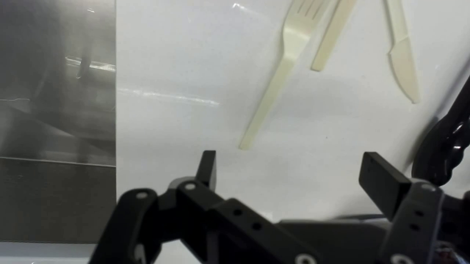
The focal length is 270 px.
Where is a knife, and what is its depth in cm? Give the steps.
Position in the image: (404, 66)
Edge pixels: (388, 54), (411, 49)
Apparent span = sqrt((411 - 388)**2 + (54 - 49)**2) = 24 px
Real span ~ 1.9 cm
Depth = focal length * real span / apparent span = 270 * 1.9 / 24 = 21.4 cm
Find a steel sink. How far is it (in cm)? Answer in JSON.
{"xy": [59, 205], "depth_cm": 33.4}
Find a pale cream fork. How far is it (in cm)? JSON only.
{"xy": [274, 87], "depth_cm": 22.0}
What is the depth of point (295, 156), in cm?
25.7
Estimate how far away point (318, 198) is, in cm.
28.8
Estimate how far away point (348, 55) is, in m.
0.215
